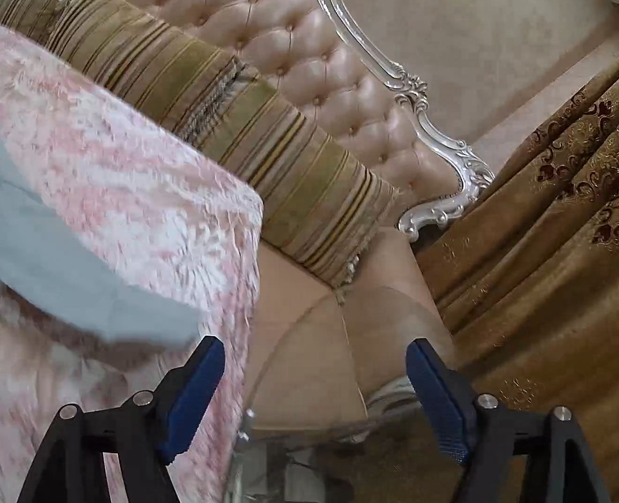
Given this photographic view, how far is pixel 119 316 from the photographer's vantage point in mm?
175

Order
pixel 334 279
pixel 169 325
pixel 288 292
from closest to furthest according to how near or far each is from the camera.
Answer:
1. pixel 169 325
2. pixel 288 292
3. pixel 334 279

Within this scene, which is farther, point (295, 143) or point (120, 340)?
point (295, 143)

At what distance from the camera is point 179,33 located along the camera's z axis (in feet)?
1.51

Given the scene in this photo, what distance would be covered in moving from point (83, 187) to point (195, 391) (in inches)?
9.24

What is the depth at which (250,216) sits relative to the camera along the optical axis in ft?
1.20

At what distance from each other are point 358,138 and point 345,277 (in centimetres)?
40.2

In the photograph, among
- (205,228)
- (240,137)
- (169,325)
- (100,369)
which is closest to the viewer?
(100,369)

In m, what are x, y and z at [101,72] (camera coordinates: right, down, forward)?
(-0.438, -0.384, 0.402)

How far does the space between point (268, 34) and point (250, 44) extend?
0.05m

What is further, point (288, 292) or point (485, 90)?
point (485, 90)

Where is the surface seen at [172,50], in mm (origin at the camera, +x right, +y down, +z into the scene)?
(-290, -431, 454)

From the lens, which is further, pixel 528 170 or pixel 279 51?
pixel 528 170

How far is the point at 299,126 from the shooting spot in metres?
0.63

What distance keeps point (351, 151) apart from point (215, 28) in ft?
1.70

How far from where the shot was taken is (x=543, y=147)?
65.3 cm

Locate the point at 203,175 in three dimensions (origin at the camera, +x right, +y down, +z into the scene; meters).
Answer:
(-0.134, -0.097, 0.341)

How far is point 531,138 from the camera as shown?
68.6cm

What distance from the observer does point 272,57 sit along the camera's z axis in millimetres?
619

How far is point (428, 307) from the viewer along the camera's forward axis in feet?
2.33

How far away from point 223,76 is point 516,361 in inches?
39.29

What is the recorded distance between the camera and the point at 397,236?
0.90 meters

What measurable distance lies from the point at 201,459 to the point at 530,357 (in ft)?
2.52
